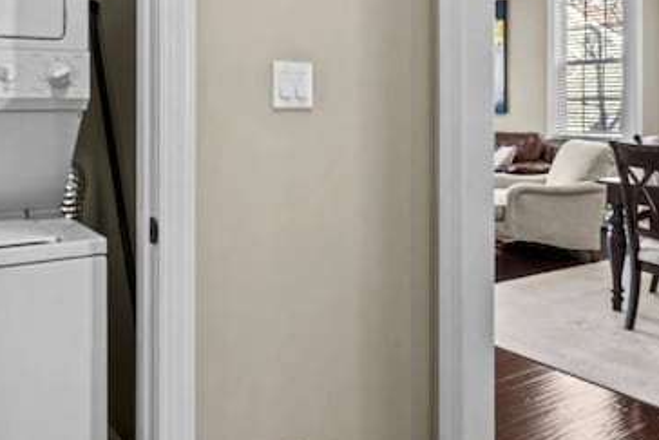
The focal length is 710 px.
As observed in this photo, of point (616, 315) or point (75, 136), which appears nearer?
point (75, 136)

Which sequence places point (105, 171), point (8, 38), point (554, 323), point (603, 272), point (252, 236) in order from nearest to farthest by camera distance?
point (8, 38), point (252, 236), point (105, 171), point (554, 323), point (603, 272)

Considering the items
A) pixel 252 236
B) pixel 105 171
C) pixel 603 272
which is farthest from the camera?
pixel 603 272

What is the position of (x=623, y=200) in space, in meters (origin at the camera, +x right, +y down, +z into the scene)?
(1.51, -0.11, 3.77)

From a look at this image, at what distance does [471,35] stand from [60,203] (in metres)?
1.10

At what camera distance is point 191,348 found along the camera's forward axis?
154cm

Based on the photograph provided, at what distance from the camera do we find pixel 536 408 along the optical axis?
2888 mm

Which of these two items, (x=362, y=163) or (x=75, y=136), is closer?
(x=75, y=136)

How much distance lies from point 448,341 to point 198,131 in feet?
2.91

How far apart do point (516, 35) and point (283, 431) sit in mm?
6999

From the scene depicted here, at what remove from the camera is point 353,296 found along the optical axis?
71.7 inches

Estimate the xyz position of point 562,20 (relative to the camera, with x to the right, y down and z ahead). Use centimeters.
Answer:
(242, -208, 740)

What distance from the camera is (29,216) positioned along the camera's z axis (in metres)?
1.58

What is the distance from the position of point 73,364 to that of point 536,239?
4.66 meters

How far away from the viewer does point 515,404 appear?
9.58 ft

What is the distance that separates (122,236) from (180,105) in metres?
0.55

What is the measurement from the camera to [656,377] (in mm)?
3185

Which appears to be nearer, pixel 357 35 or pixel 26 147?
pixel 26 147

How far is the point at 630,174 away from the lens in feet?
12.0

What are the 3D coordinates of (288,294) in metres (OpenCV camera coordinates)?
(-0.10, 0.17, 1.70)

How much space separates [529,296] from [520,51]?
13.7 ft

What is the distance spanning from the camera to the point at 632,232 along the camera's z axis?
372cm

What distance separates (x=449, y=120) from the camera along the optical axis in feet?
6.14
